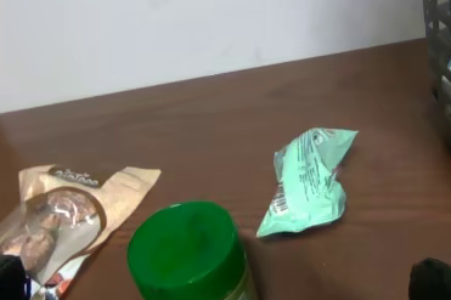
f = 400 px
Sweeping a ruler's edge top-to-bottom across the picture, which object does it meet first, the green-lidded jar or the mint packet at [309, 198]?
the mint packet
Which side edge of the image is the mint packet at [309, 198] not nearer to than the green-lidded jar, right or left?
left
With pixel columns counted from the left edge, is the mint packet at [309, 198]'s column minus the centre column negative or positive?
positive
